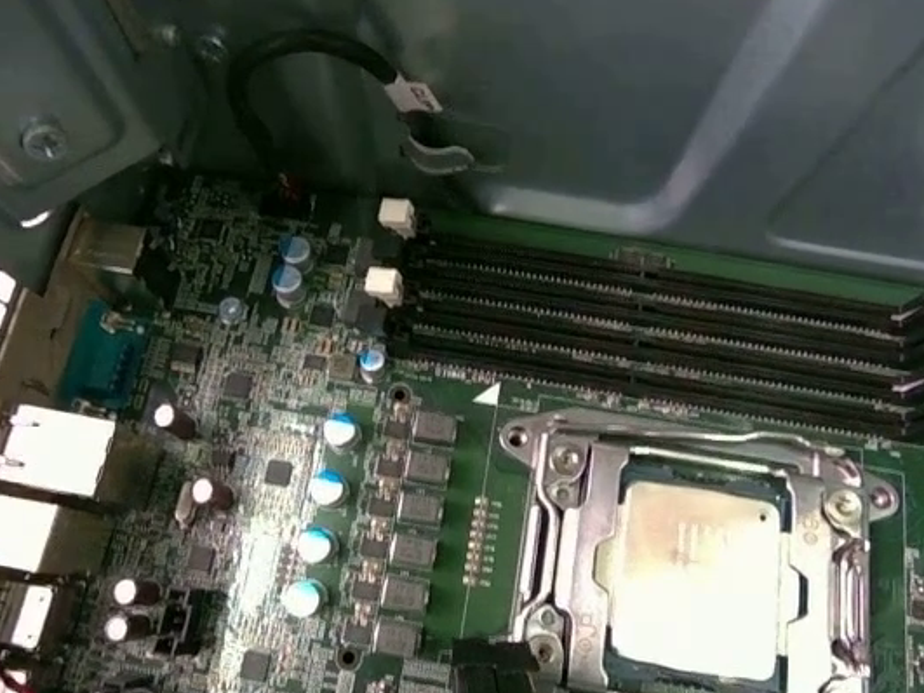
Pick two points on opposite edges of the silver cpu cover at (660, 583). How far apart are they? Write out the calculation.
Actual size ≈ 8.3 cm
Edges: (521, 567), (867, 608)
Apparent size = √((867 − 521)² + (608 − 567)²) = 348 px
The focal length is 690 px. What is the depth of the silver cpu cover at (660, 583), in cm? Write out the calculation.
Distance = focal length × actual size / apparent size = 690 × 8.3 / 348 = 16.5 cm
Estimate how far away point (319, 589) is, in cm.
16.3
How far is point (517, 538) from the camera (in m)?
0.172
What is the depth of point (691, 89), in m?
0.146
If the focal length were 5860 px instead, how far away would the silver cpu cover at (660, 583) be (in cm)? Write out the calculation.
Distance = focal length × actual size / apparent size = 5860 × 8.3 / 348 = 139.8 cm
